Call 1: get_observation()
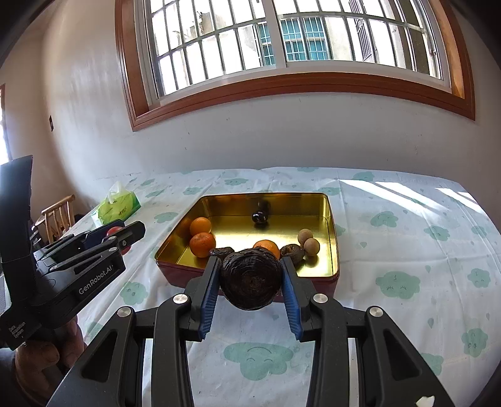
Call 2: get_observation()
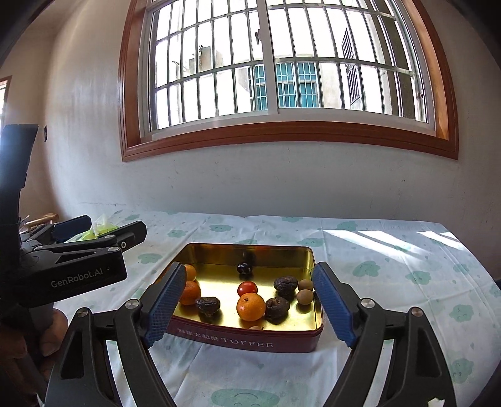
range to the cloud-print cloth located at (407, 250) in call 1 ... 22.1 cm
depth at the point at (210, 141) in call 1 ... 72.2 cm
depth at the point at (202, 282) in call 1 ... 8.9 cm
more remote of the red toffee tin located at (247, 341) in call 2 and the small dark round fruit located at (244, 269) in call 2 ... the small dark round fruit
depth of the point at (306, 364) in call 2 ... 16.7 cm
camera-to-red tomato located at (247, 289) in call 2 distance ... 27.5 cm
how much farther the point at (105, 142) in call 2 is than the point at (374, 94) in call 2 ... 24.1 cm
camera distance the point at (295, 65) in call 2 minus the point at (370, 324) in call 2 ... 60.0 cm
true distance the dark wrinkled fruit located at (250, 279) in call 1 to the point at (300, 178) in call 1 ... 41.6 cm
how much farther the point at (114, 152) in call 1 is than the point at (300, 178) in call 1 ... 50.2 cm
